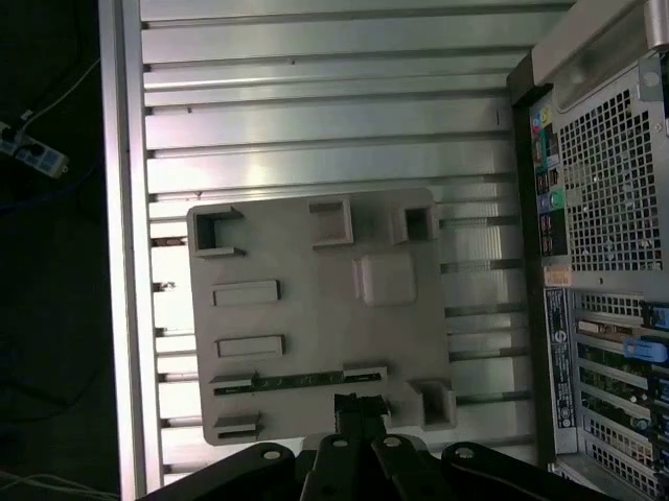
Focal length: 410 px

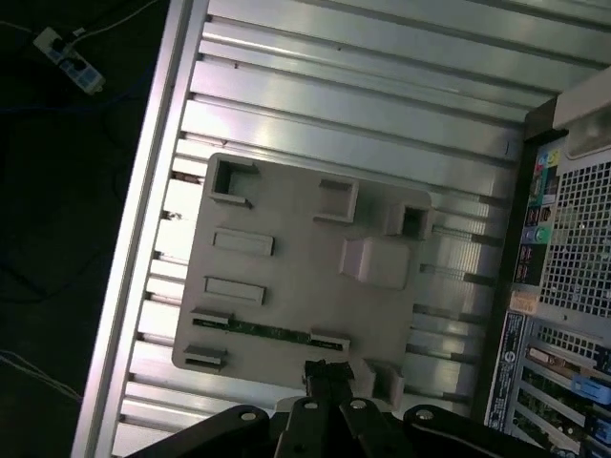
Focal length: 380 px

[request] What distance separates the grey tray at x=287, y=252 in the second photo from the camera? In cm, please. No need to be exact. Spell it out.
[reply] thirty-six centimetres
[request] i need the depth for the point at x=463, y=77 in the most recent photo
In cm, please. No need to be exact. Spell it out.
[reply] thirty-eight centimetres
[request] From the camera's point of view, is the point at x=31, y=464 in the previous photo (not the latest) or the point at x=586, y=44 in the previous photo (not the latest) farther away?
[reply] the point at x=31, y=464 in the previous photo (not the latest)
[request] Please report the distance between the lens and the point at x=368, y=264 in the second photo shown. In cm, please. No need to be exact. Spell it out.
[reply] twenty-two centimetres
